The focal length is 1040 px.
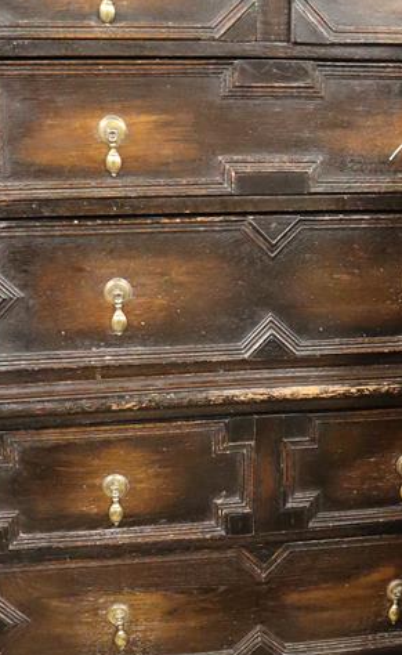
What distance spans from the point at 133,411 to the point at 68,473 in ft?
0.48

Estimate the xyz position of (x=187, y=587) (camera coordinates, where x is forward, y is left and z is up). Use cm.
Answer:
(171, 2, -43)

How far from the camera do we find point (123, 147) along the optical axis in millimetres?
1553

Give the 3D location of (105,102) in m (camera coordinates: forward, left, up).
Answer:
(1.54, 0.14, 0.32)

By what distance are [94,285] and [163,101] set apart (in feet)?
0.95

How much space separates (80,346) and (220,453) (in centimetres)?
28

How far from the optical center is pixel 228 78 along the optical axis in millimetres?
1561

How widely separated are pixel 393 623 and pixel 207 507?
1.37 feet

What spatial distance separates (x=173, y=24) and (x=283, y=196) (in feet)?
0.97

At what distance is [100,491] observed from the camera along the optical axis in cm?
165

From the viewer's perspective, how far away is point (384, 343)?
66.0 inches

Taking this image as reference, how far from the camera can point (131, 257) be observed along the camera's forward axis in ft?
5.22

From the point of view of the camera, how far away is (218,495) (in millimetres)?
1674

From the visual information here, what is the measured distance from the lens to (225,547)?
67.0 inches

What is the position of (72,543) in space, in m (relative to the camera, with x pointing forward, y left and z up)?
(1.65, 0.21, -0.35)

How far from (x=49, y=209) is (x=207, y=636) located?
758 millimetres

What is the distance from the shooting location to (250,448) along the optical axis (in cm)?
166

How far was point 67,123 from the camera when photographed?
1536 mm
